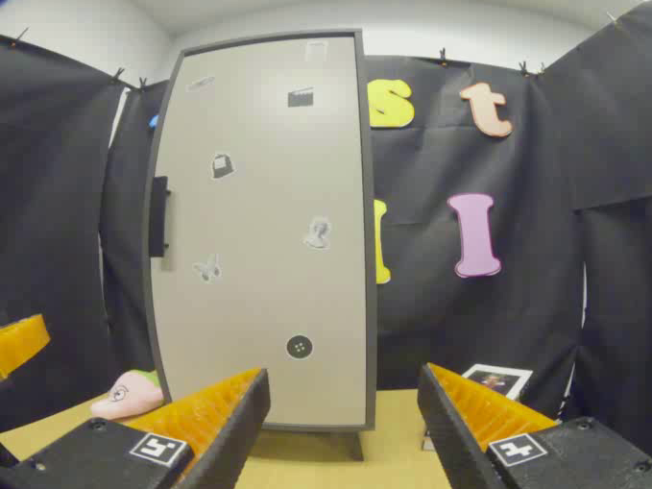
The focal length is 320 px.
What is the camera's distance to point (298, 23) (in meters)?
1.266

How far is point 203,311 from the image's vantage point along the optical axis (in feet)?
1.547

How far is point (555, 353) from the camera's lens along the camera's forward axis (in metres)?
0.707

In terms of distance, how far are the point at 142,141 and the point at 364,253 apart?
3.493 ft

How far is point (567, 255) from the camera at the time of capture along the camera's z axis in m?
0.682

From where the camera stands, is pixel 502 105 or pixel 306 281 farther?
pixel 502 105

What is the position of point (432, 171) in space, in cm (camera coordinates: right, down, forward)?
(36.5, -28.8, 99.2)

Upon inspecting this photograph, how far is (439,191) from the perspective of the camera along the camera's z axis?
0.997 m

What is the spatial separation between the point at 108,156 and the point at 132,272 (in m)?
0.576

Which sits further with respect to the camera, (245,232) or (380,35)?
(380,35)

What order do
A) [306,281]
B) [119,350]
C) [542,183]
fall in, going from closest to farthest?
[306,281] < [542,183] < [119,350]

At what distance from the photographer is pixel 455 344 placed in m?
1.024

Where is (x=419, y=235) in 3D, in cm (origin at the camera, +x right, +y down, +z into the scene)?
(31.7, -3.5, 101.6)

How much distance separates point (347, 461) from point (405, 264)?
28.90 inches

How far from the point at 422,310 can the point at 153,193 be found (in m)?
0.928

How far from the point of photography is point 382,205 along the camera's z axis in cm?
102.4

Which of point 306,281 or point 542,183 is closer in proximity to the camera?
point 306,281

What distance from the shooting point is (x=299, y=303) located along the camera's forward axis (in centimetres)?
45.9

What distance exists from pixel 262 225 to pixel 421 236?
69.6cm

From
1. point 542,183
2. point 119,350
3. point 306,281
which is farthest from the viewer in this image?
point 119,350

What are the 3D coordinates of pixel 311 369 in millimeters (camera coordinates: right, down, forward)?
(-25, 225, 455)

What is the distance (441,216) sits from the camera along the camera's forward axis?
1.010 meters

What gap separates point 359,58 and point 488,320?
3.418ft
